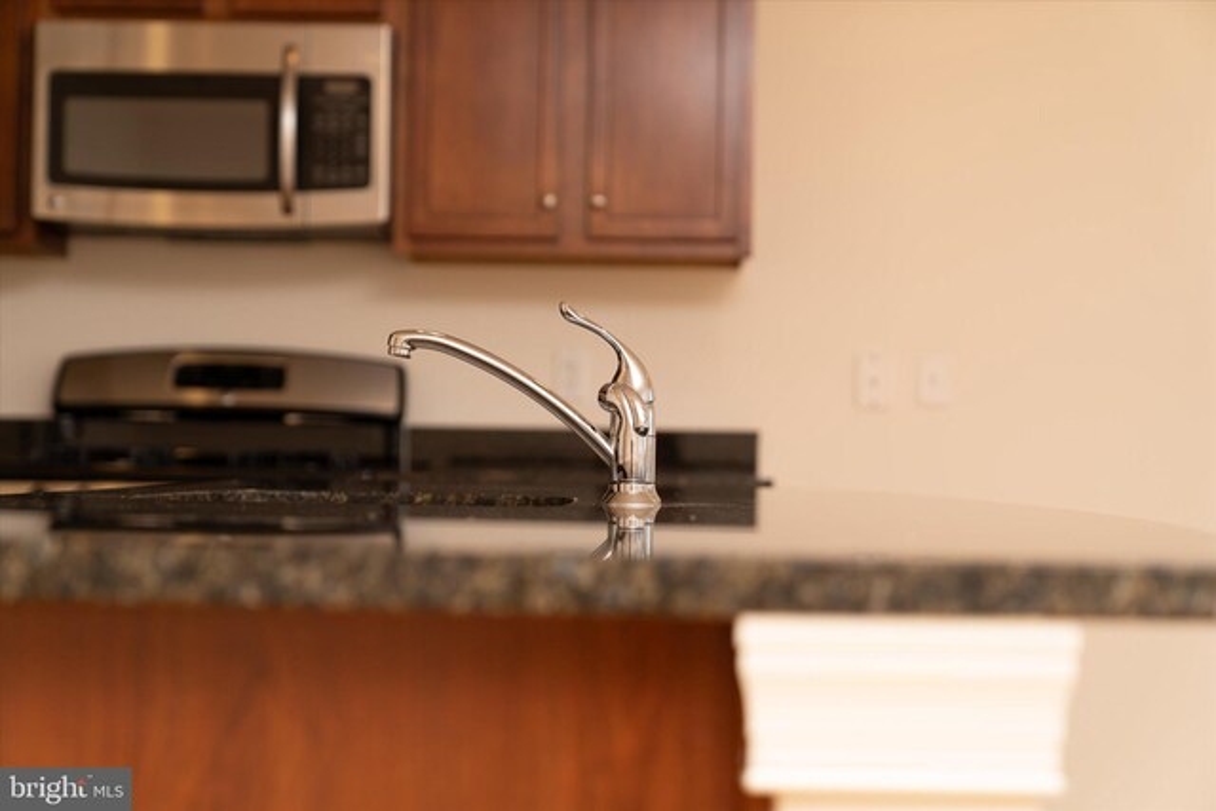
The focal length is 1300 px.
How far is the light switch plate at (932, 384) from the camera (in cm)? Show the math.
Opposite edges: (934, 354), (934, 408)
Actual size ~ 12.4 cm
Size in the image = 408 - 354 = 54 px
Distance = focal length * actual size / size in the image = 1300 * 12.4 / 54 = 298.5 cm
